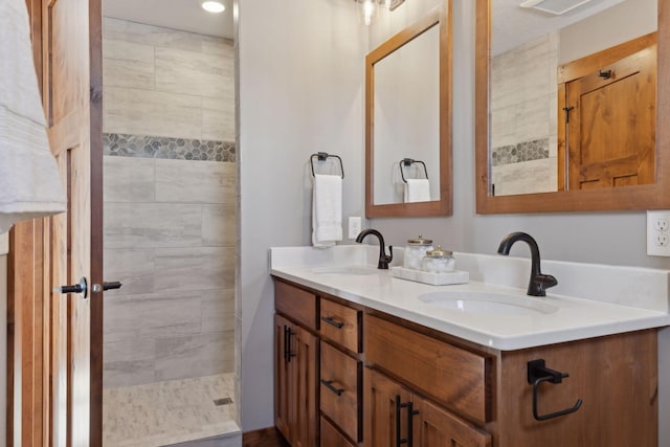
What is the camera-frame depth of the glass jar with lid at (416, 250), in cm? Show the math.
Opposite edges: (419, 235), (418, 269)
True size parallel to the image plane ≈ 13.3 cm
Apparent size = √((419 - 418)² + (269 - 235)²) = 34 px
Focal length ≈ 450 px
Distance from the camera = focal length × true size / apparent size = 450 × 13.3 / 34 = 176.0 cm
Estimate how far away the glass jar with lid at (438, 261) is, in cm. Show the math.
Opposite edges: (421, 260), (455, 260)
True size parallel to the image plane ≈ 12.2 cm
Apparent size = 455 - 421 = 34 px
Distance from the camera = focal length × true size / apparent size = 450 × 12.2 / 34 = 161.5 cm
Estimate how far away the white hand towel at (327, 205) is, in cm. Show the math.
Opposite edges: (327, 174), (327, 245)
True size parallel to the image plane ≈ 35.5 cm
Apparent size = 245 - 174 = 71 px
Distance from the camera = focal length × true size / apparent size = 450 × 35.5 / 71 = 225.0 cm
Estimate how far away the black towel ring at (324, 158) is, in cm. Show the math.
Opposite edges: (309, 164), (343, 164)
True size parallel to the image plane ≈ 17.4 cm
Apparent size = 343 - 309 = 34 px
Distance from the camera = focal length × true size / apparent size = 450 × 17.4 / 34 = 230.3 cm
